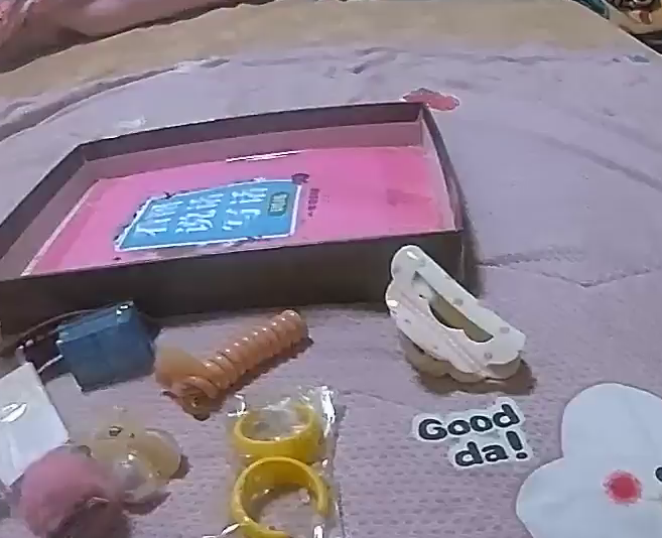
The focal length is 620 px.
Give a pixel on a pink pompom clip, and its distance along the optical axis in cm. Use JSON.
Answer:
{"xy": [65, 501], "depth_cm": 20.7}

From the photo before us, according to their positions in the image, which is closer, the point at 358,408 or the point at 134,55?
the point at 358,408

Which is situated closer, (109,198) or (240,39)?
(109,198)

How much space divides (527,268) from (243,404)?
17.5 cm

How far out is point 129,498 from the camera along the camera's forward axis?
23.2cm

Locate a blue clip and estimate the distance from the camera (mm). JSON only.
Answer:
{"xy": [106, 343], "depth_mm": 294}

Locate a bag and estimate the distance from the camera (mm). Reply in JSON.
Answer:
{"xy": [278, 479], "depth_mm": 235}

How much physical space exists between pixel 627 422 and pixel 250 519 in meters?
0.166

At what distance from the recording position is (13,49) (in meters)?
1.323

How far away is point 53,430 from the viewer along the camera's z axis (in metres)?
0.256

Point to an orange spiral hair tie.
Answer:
[237,348]

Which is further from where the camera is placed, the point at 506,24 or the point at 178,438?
the point at 506,24

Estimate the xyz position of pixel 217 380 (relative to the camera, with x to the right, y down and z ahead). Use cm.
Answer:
(-5.3, 5.1, 28.2)

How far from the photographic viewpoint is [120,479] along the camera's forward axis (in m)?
0.230

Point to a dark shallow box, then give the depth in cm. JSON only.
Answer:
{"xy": [237, 293], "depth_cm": 33.0}

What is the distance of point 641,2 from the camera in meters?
1.460

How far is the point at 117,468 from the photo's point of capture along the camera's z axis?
23.2cm

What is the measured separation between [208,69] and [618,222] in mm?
575

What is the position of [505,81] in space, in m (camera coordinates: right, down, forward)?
(0.187, -0.213, 0.643)

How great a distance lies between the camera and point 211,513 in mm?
229

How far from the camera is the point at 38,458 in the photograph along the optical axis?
0.803ft

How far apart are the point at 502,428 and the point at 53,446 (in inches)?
7.79
